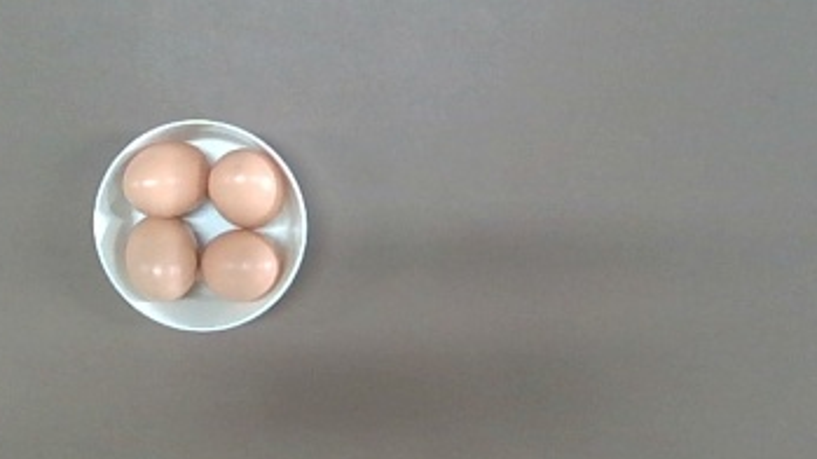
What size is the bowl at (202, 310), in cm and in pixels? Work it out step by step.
Real span: about 12.0 cm
Edges: (200, 120), (200, 331)
Span in pixels = 331 - 120 = 211 px
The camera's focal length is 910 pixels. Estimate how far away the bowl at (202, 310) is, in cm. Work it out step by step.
Distance = focal length * real span / span in pixels = 910 * 12.0 / 211 = 51.8 cm
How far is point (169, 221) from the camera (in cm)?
51.2
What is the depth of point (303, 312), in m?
0.557
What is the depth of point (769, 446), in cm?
56.4
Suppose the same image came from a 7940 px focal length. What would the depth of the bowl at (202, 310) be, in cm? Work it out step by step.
Distance = focal length * real span / span in pixels = 7940 * 12.0 / 211 = 451.6 cm
